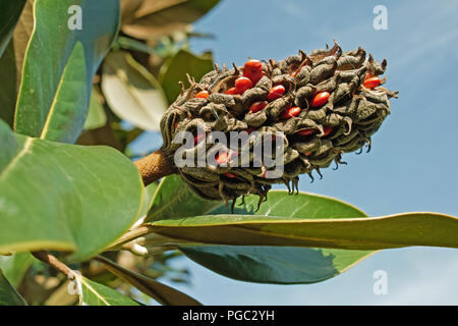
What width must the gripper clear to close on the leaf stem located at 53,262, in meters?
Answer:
0.004
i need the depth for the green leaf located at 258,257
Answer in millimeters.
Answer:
340
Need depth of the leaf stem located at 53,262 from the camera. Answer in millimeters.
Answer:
294
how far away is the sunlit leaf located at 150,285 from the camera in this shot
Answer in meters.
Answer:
0.331
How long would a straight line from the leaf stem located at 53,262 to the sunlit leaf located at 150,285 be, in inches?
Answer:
2.1
